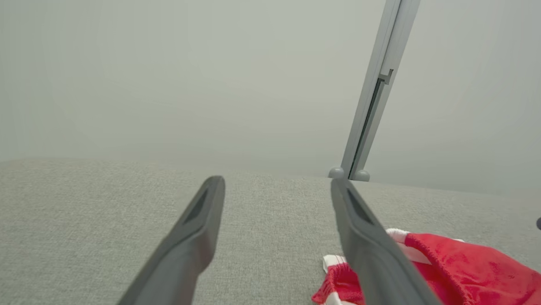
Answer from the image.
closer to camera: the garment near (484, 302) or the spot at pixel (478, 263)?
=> The garment near (484, 302)
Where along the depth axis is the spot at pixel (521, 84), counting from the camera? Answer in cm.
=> 64.6 centimeters
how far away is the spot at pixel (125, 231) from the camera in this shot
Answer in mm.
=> 286 millimeters
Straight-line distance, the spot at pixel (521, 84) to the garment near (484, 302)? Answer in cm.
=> 69.1 centimeters
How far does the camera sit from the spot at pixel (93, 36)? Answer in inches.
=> 25.3 inches
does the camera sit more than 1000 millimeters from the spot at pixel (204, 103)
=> No
